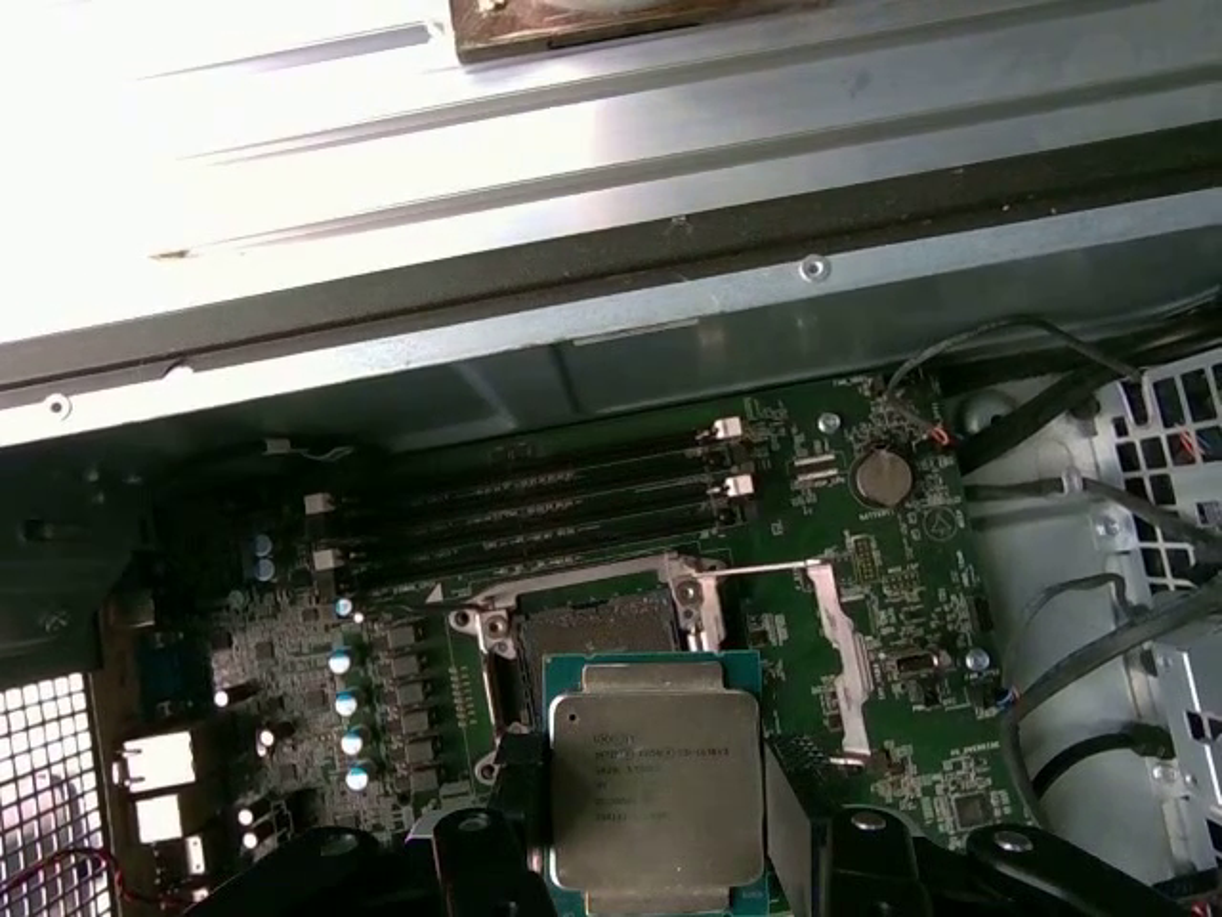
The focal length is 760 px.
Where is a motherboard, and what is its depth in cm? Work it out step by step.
Pixel: (384, 602)
Edge pixels: (223, 707), (983, 600)
Apparent size = √((983 − 223)² + (707 − 600)²) = 767 px
Real size ≈ 28.1 cm
Distance from the camera = focal length × real size / apparent size = 760 × 28.1 / 767 = 27.8 cm
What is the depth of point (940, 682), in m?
0.272
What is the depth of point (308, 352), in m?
0.133
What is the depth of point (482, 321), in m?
0.133
